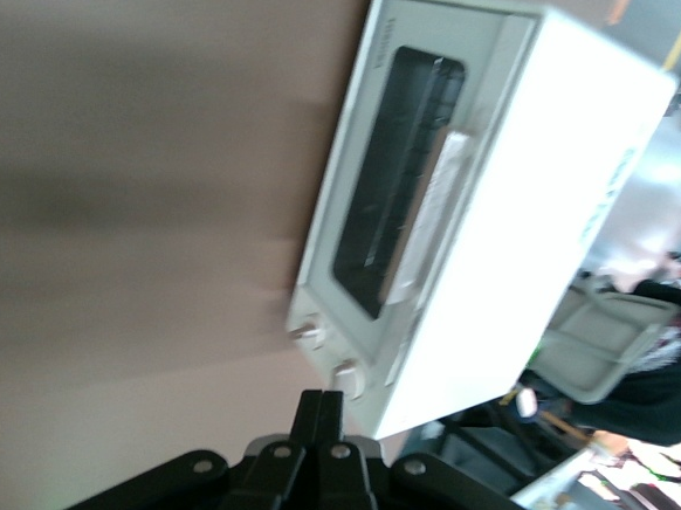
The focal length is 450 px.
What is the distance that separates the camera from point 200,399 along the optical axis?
0.55 meters

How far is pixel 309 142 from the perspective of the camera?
1.486 feet

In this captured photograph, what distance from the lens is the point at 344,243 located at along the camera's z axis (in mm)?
454

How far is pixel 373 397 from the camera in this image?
0.40 meters

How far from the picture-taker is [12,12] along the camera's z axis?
0.29 m

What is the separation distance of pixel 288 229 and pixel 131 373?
223 mm

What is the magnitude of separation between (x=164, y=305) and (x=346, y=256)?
190mm

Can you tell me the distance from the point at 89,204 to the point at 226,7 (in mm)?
192

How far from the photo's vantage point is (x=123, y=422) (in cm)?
50.6

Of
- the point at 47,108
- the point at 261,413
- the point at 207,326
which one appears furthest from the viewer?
the point at 261,413

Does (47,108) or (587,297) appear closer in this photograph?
(47,108)

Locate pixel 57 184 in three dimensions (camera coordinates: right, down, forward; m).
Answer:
(-0.218, -0.055, 0.354)

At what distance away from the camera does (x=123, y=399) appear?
0.49 meters

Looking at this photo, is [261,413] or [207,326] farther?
[261,413]

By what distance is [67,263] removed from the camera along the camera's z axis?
0.39 meters

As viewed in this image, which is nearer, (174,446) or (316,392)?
(316,392)

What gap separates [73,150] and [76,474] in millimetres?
371

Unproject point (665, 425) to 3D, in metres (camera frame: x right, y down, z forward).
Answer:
(0.892, 0.469, 1.194)

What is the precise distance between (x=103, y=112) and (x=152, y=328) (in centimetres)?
21.8

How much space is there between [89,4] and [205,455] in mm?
328

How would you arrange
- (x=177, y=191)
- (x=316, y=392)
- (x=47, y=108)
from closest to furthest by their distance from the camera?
1. (x=316, y=392)
2. (x=47, y=108)
3. (x=177, y=191)

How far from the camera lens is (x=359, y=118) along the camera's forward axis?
1.362 feet

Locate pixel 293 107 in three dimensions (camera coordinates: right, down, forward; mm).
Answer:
(-44, -139, 425)
